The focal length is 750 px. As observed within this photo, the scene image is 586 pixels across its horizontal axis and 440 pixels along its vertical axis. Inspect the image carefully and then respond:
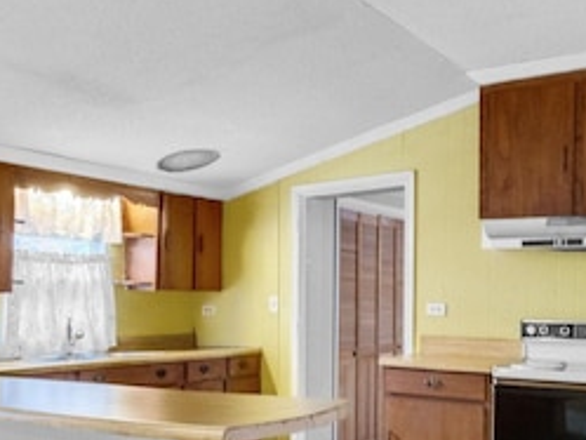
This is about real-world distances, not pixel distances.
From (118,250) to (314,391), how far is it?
1704mm

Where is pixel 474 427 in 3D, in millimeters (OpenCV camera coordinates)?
(938, 1092, 3905)

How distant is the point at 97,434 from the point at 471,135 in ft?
10.5

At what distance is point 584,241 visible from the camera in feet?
12.7

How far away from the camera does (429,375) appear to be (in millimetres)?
4068

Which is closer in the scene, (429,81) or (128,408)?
(128,408)

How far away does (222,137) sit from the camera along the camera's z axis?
4539 mm

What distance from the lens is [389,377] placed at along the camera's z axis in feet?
13.8

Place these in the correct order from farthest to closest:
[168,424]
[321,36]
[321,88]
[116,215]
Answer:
[116,215]
[321,88]
[321,36]
[168,424]

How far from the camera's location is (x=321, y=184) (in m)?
5.19

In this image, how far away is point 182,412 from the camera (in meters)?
1.98

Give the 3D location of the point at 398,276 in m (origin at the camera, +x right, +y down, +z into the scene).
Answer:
(0.92, 0.52, 6.70)

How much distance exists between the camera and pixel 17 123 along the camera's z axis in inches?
148

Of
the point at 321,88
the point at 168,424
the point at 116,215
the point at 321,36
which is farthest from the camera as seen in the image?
the point at 116,215

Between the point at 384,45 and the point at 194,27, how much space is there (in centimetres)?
99

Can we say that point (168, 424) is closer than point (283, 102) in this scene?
Yes

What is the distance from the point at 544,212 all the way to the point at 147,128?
215 cm

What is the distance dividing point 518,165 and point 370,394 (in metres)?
2.74

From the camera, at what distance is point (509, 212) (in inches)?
160

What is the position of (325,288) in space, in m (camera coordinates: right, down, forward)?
(0.23, 0.51, 5.48)

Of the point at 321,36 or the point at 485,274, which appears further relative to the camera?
the point at 485,274

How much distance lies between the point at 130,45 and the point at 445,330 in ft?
8.35

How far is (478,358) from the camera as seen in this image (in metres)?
4.34
